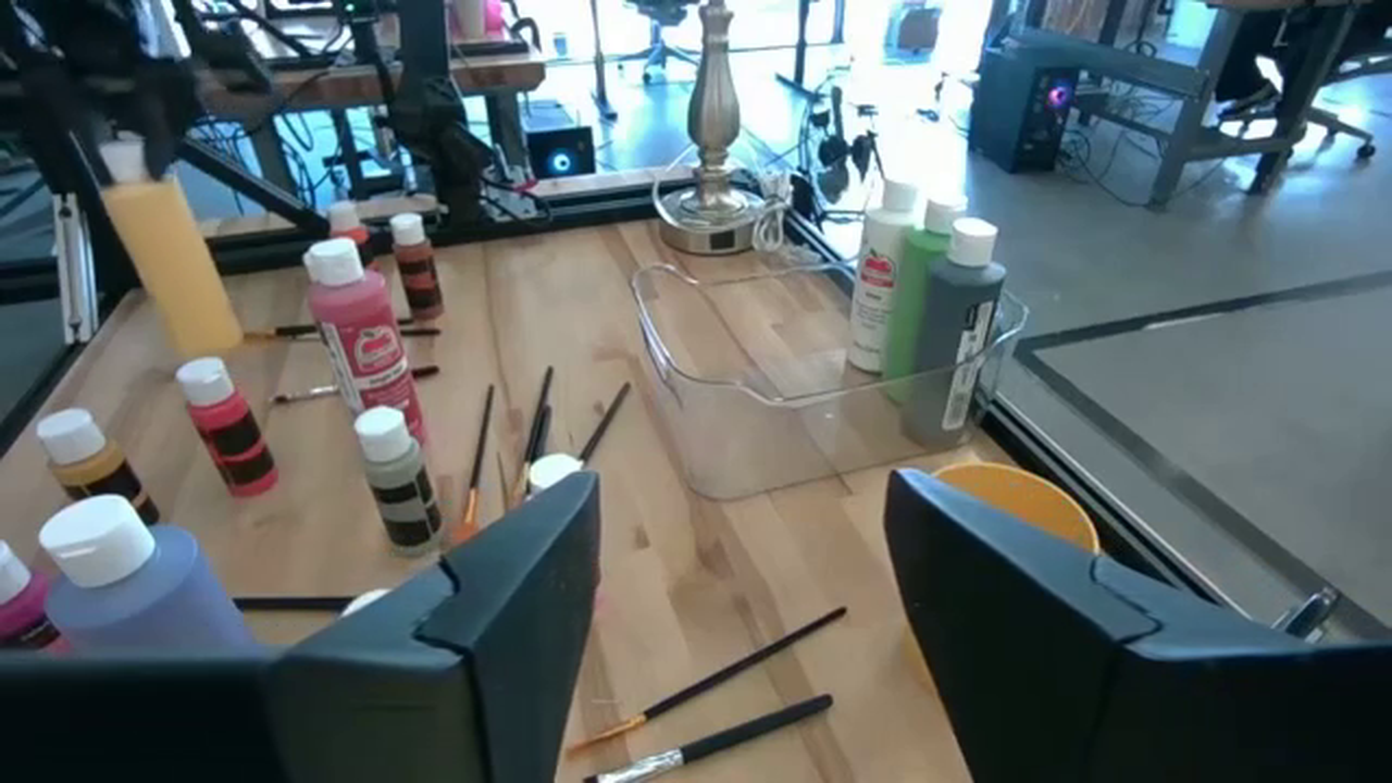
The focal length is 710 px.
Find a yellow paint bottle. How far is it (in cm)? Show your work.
Location: (166, 257)
Edges: (116, 141), (218, 353)
Size in the image = sqrt((218 - 116)**2 + (353 - 141)**2) = 235 px
True size ~ 17.3 cm
Depth = focal length * true size / size in the image = 710 * 17.3 / 235 = 52.3 cm
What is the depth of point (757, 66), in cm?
464.6
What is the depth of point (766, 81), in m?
4.54
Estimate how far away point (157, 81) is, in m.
0.50
